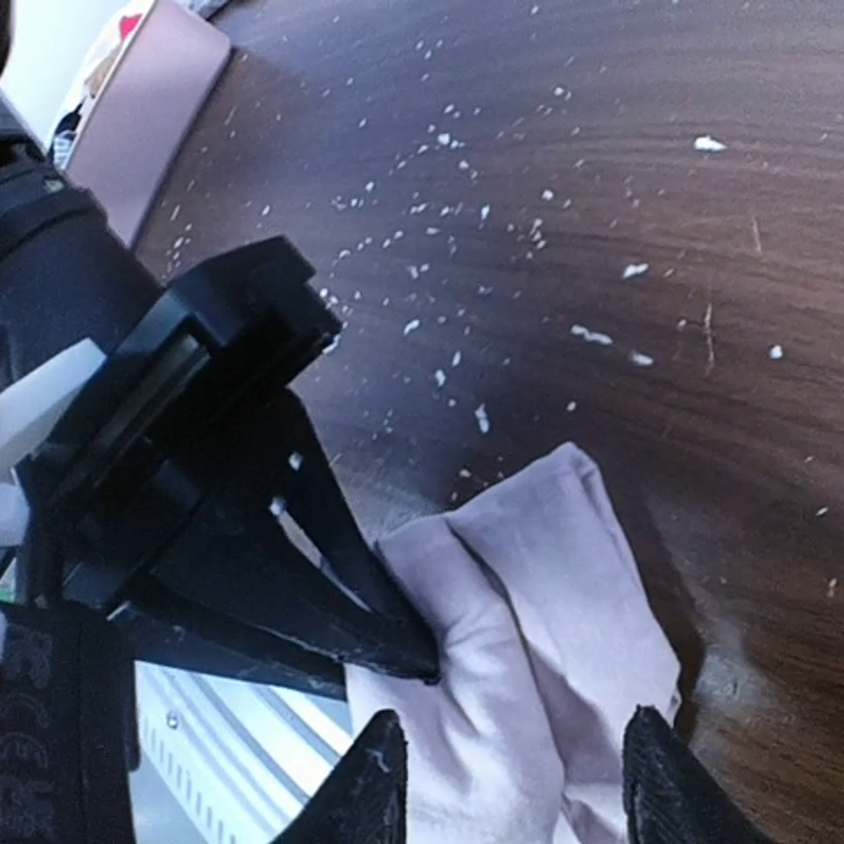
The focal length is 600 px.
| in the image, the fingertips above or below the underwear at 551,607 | Below |
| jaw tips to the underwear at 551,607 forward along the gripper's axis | 4.8 cm |
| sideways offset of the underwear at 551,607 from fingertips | Right: 0.9 cm |
